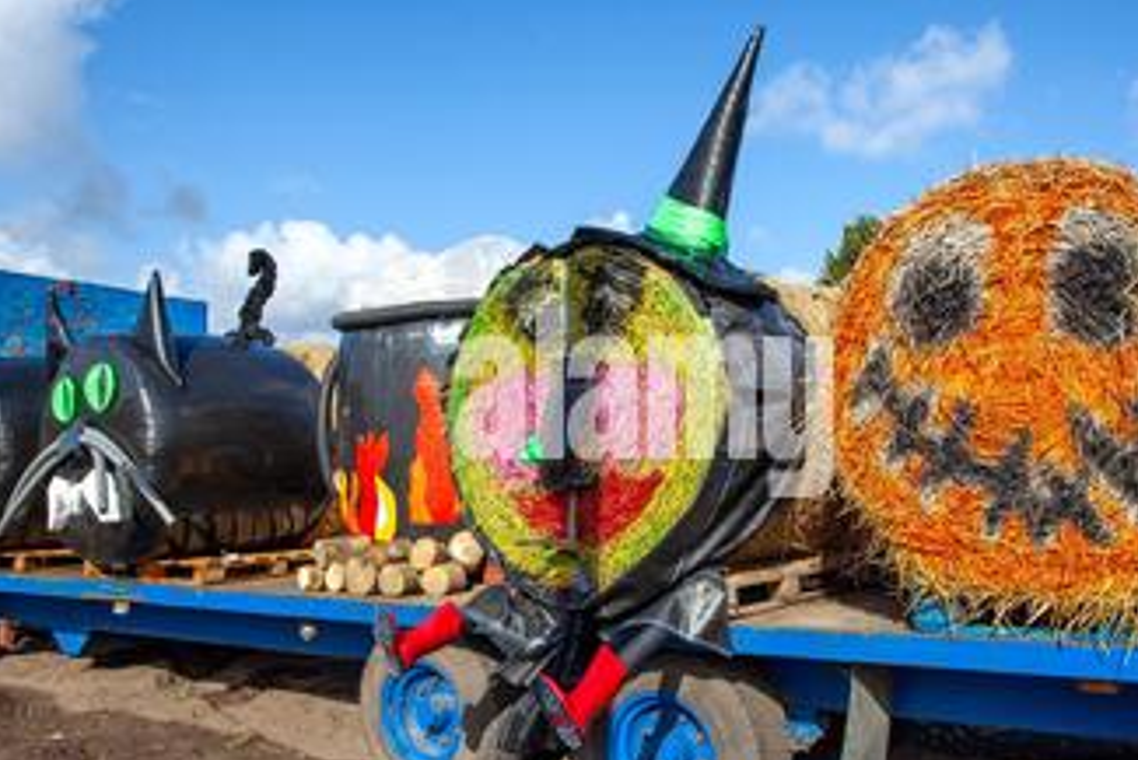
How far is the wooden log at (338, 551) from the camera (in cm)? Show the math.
Endpoints: (312, 554), (371, 544)
Real size ≈ 33.2 cm
Size in the image = √((371 - 312)² + (554 - 544)²) = 60 px
Focal length ≈ 1190 px
Depth = focal length × real size / size in the image = 1190 × 33.2 / 60 = 658.5 cm
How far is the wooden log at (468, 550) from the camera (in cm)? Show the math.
Endpoints: (468, 529), (468, 577)
Real size ≈ 25.0 cm
Size in the image = 577 - 529 = 48 px
Depth = focal length × real size / size in the image = 1190 × 25.0 / 48 = 619.8 cm
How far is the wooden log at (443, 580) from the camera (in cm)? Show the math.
Endpoints: (420, 586), (466, 571)
Real size ≈ 24.8 cm
Size in the image = √((466 - 420)² + (586 - 571)²) = 48 px
Depth = focal length × real size / size in the image = 1190 × 24.8 / 48 = 614.8 cm
